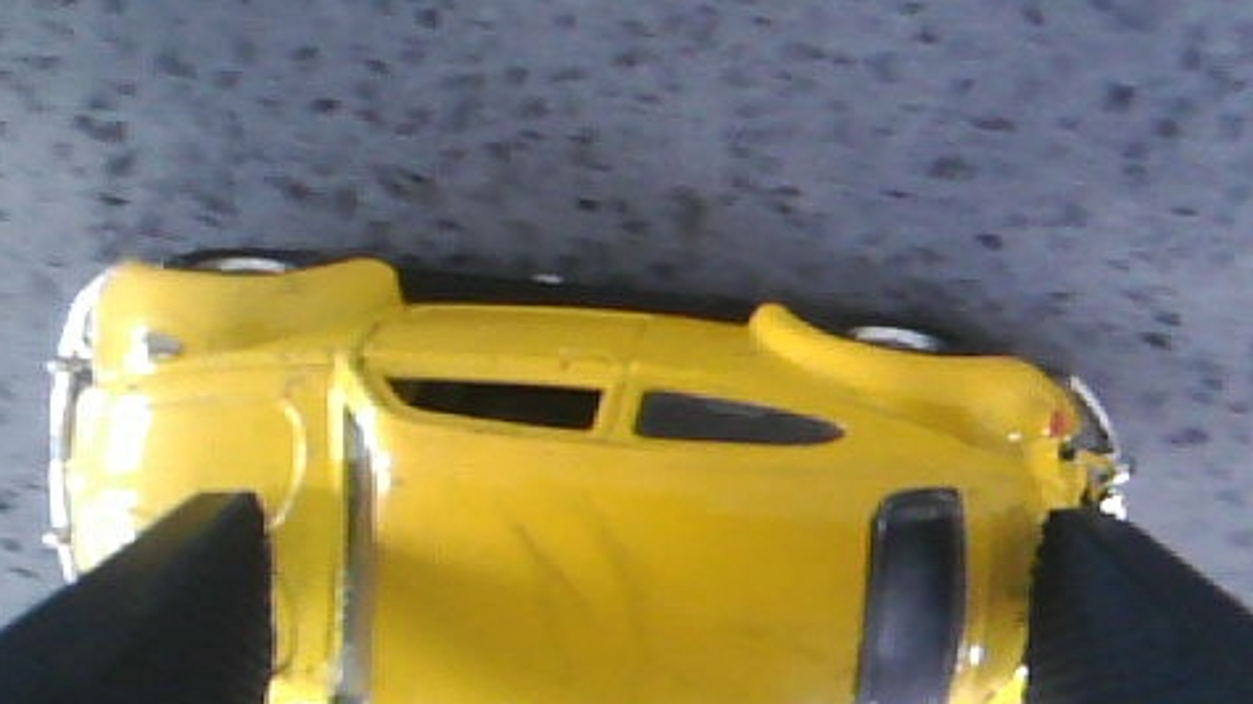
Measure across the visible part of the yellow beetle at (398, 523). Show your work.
Actual size ≈ 8.9 cm
Edge pixels: (50, 483), (1025, 595)
Size in pixels = √((1025 - 50)² + (595 - 483)²) = 981 px
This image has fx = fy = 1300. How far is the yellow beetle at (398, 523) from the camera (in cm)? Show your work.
Distance = focal length × actual size / size in pixels = 1300 × 8.9 / 981 = 11.8 cm
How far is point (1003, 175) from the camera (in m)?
0.14
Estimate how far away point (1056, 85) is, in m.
0.13
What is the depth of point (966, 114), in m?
0.14
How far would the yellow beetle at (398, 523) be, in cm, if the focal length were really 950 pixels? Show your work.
Distance = focal length × actual size / size in pixels = 950 × 8.9 / 981 = 8.6 cm
